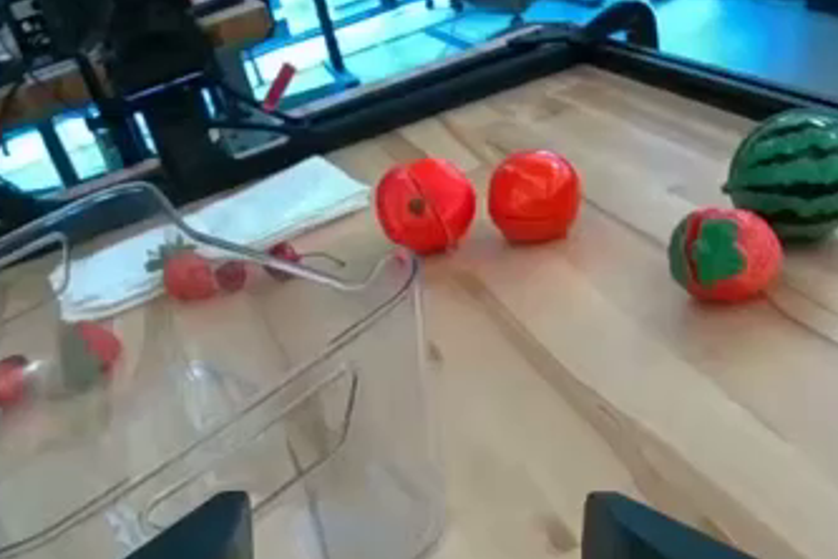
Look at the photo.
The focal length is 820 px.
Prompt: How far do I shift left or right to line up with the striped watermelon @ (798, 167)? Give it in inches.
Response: right by 7.6 inches

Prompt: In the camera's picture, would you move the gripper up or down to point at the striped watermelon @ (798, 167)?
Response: up

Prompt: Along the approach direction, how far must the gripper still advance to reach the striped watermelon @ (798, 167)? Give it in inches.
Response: about 11.8 inches

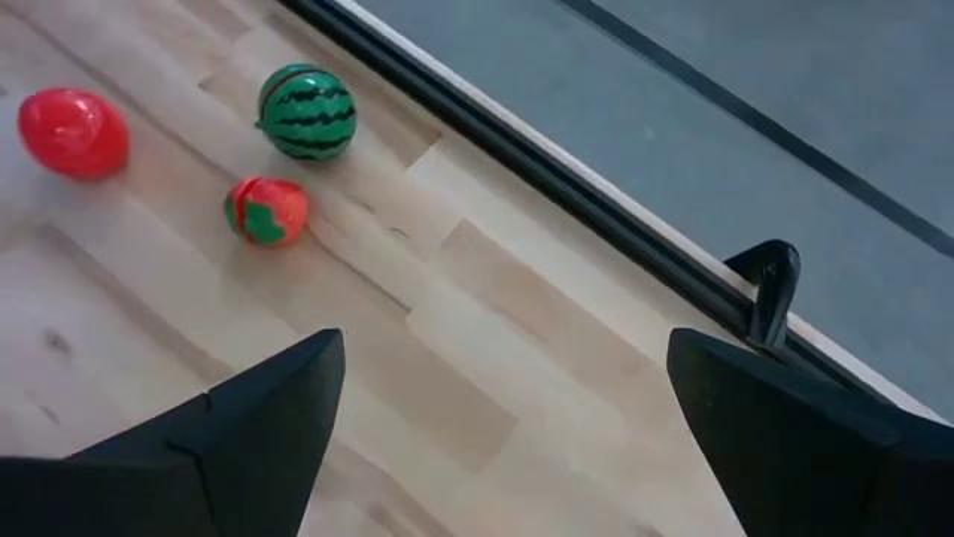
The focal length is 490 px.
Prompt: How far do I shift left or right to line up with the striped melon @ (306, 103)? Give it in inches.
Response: left by 4.6 inches

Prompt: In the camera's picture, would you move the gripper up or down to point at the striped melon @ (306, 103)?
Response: up

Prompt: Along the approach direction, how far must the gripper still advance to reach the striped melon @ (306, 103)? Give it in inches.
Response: about 8.7 inches

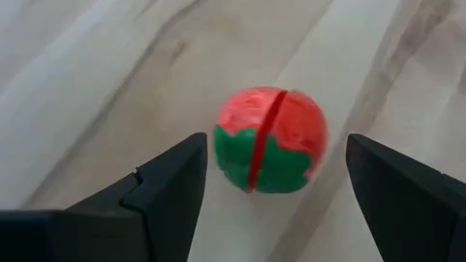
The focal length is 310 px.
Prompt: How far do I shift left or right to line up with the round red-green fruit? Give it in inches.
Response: left by 0.1 inches

